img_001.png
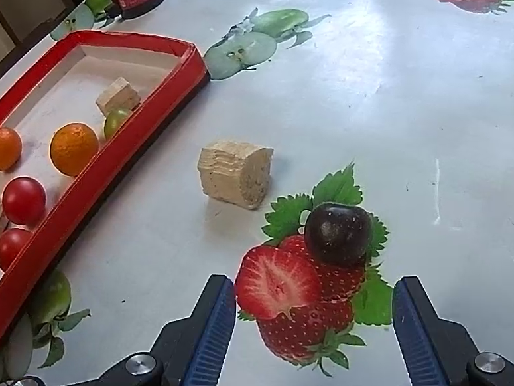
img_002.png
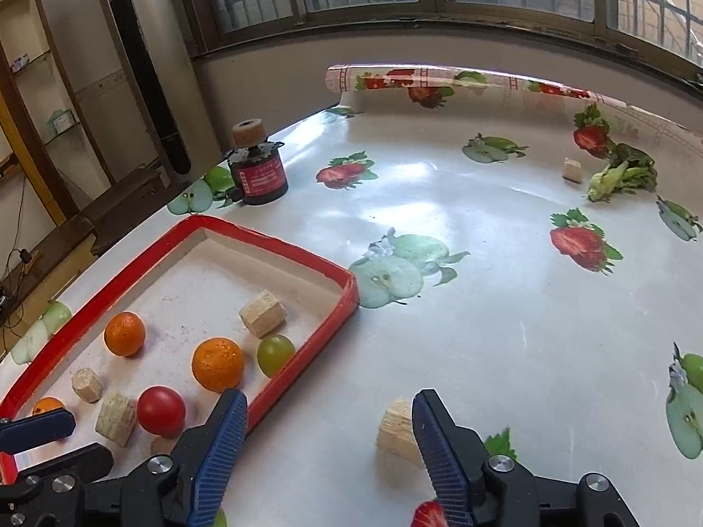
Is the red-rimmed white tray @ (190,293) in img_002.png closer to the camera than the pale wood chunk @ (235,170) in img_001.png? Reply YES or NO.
NO

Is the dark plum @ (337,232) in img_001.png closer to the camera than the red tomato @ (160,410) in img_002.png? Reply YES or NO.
YES

